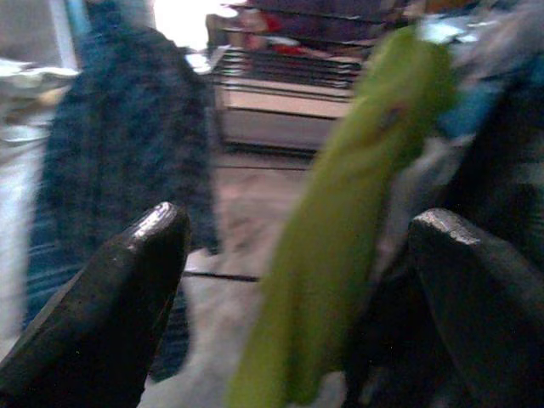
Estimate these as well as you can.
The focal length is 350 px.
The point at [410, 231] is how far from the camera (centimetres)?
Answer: 10.0 centimetres
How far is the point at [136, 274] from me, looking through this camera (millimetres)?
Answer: 68 millimetres
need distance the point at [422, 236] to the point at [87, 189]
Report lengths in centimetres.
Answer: 30.0 centimetres
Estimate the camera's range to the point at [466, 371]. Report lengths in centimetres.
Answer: 7.5 centimetres
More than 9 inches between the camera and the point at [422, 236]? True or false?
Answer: False
